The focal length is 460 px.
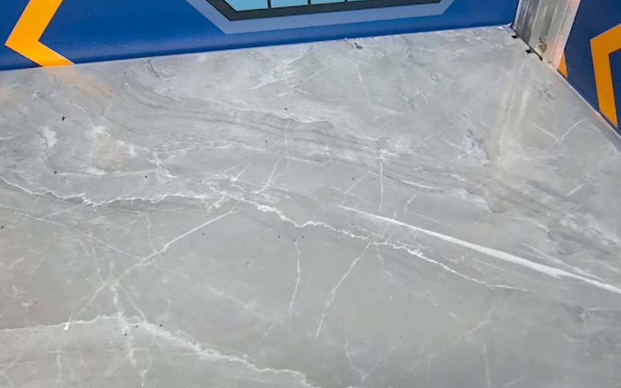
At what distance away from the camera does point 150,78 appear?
1.236ft

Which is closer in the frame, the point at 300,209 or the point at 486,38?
the point at 300,209

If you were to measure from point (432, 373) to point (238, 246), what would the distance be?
4.57 inches

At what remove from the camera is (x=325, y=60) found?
386 mm

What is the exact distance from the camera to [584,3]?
1.319 ft

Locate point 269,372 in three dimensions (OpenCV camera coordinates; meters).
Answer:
(-0.017, 0.072, 0.198)

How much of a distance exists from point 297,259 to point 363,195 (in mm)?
58

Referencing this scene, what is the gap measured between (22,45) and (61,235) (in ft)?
0.809

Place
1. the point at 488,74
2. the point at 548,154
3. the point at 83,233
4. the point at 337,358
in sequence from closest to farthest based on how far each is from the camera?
the point at 337,358 → the point at 83,233 → the point at 548,154 → the point at 488,74

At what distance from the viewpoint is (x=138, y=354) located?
208 millimetres

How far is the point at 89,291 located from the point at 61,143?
0.425 feet

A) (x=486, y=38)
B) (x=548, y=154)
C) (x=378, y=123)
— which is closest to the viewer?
(x=548, y=154)

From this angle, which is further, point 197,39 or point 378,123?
point 197,39

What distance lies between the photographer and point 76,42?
1.408 feet

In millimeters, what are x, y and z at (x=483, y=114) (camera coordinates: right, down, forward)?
(124, -53, 322)

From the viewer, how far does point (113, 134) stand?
0.325m

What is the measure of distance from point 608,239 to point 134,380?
24.3cm

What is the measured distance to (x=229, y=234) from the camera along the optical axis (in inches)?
10.07

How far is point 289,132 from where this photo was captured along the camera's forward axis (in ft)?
1.042

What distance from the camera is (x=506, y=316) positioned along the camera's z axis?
208mm

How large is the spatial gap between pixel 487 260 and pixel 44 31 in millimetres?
408

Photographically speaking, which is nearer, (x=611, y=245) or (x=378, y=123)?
(x=611, y=245)

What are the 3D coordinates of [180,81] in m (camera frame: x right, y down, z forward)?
(-0.101, -0.083, 0.373)
